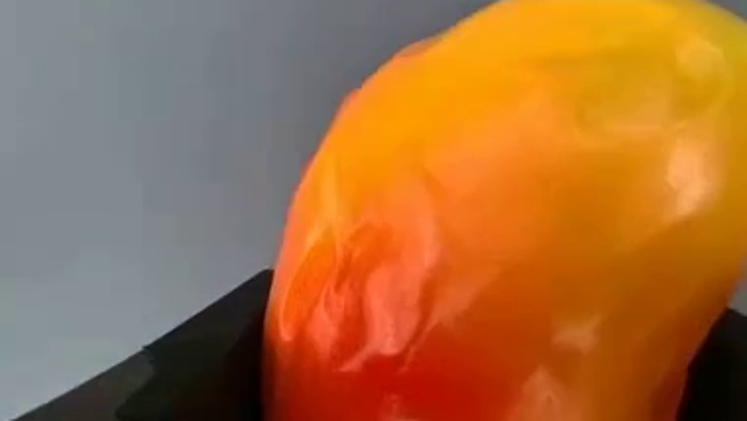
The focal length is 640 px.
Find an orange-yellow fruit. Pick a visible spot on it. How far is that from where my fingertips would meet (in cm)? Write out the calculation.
Where the fingertips would meet: at (457, 309), depth ≈ 11.0 cm
Orange-yellow fruit: at (553, 172), depth ≈ 6.9 cm
Forward = object depth - fingertip depth = 6.9 - 11.0 = -4.1 cm
Right of the fingertips ≈ 0.7 cm
Down from the fingertips ≈ -2.2 cm
Distance = √(forward² + right² + down²) = √((-4.1)² + 0.7² + (-2.2)²) = 4.7 cm
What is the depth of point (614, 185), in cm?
6.9
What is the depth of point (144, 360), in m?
0.074
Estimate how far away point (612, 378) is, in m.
0.075
